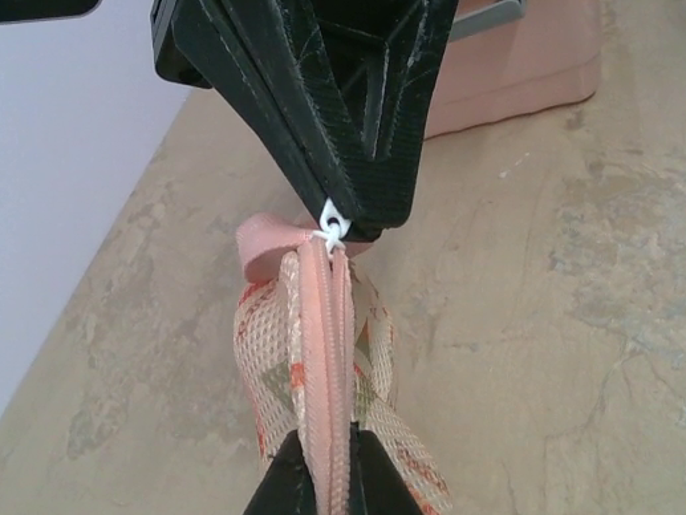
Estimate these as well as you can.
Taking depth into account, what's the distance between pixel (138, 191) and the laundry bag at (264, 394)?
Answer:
28in
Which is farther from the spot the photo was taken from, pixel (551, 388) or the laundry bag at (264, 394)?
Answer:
Pixel (551, 388)
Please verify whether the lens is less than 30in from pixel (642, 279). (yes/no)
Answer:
Yes
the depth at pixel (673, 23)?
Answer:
17in
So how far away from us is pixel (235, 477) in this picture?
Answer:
15in
